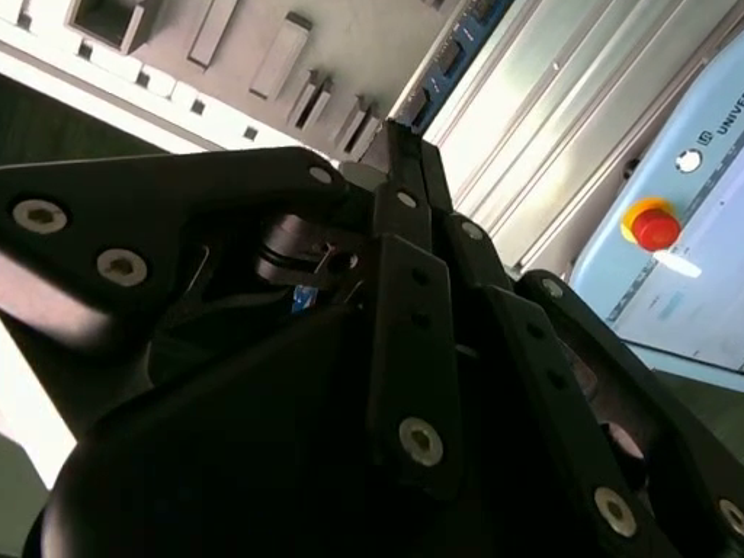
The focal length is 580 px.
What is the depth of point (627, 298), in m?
0.439
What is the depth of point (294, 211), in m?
0.109
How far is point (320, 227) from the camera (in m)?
0.112
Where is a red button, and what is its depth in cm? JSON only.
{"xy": [657, 230], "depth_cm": 38.2}
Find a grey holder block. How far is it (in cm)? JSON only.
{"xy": [121, 26], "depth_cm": 35.0}
